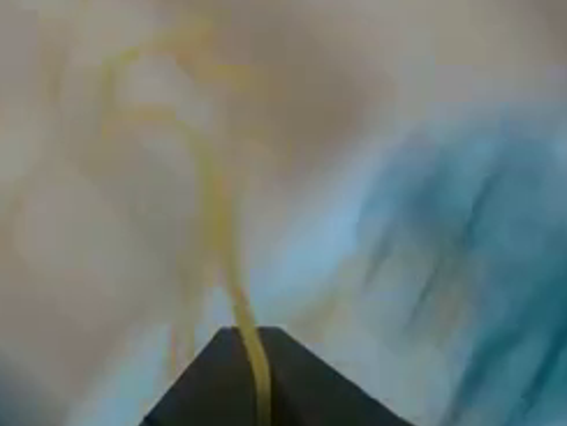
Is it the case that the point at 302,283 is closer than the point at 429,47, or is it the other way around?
the point at 429,47

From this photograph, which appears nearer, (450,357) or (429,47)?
(429,47)

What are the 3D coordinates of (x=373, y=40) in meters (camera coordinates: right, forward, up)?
(0.028, 0.246, 0.055)

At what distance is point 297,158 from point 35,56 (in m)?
0.095

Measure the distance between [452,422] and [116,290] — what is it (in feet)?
0.439

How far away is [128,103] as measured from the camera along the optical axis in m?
0.252

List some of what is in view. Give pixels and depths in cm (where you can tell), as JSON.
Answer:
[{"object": "thin yellow band", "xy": [211, 200]}, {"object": "bin", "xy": [547, 316], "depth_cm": 27.1}]

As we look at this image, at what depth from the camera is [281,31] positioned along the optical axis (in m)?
0.245

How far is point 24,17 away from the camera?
9.48 inches

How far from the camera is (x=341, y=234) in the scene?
267 mm

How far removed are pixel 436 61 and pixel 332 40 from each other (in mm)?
34

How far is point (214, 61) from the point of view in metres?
0.248

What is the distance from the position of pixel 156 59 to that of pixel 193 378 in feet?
0.587

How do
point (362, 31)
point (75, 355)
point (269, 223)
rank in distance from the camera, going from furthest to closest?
point (75, 355) > point (269, 223) > point (362, 31)

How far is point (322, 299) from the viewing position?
0.898 ft

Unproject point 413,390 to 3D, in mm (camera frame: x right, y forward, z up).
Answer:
(46, 284, -65)

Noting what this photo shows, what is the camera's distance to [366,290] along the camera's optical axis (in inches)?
10.72

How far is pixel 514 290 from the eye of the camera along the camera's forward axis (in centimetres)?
27.0
